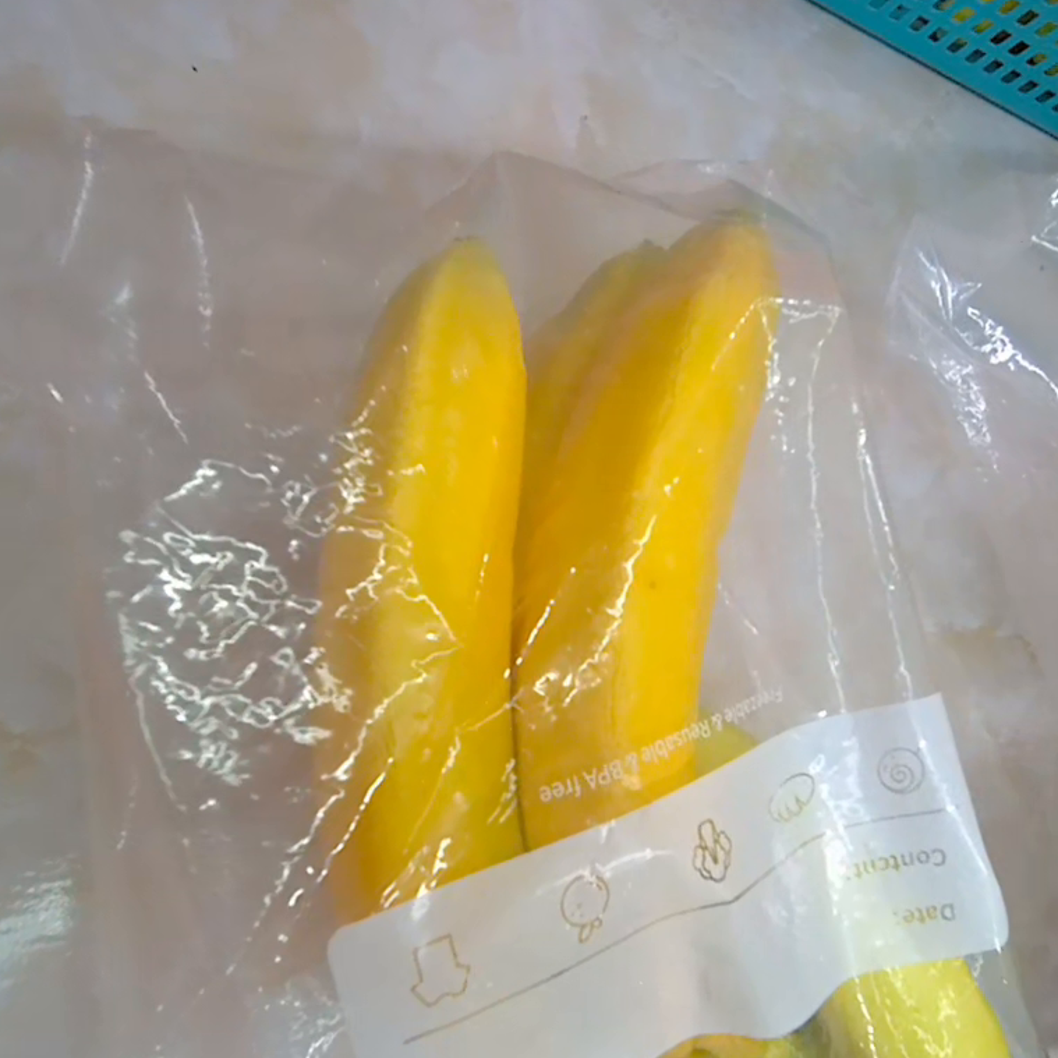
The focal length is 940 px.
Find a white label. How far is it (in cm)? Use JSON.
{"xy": [651, 930], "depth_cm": 16.7}
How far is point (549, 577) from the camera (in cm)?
18.0
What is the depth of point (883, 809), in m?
0.189
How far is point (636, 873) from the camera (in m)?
0.167
